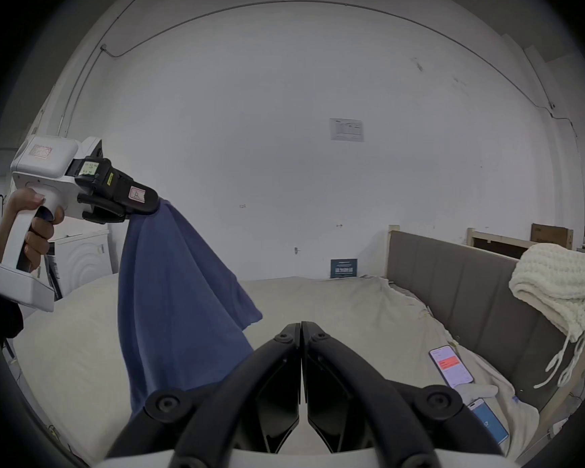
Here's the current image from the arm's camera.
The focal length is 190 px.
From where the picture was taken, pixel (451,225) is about 114.4 cm away.
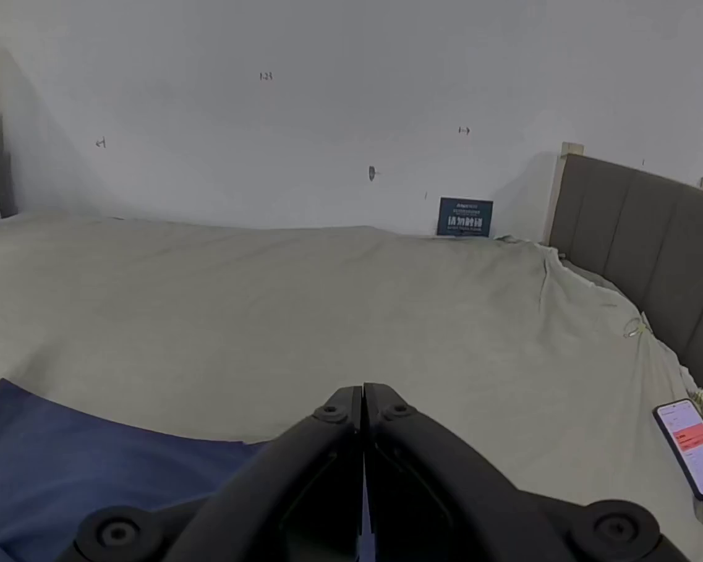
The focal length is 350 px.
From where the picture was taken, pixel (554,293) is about 67.2 cm away.
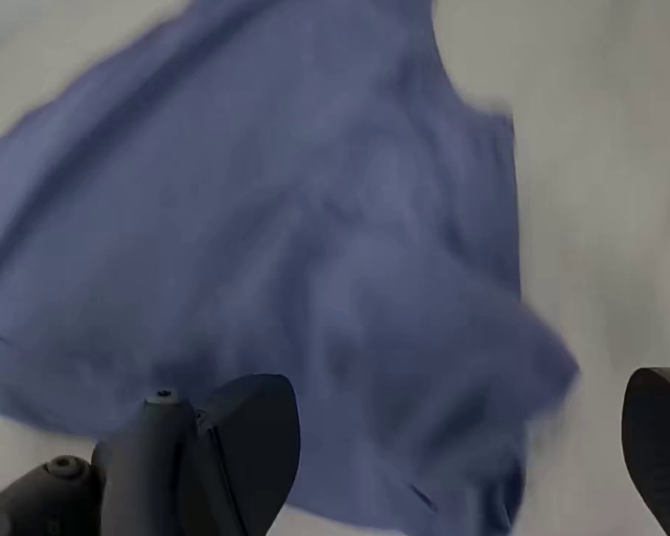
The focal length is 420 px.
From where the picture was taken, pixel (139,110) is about 33.6 cm away.
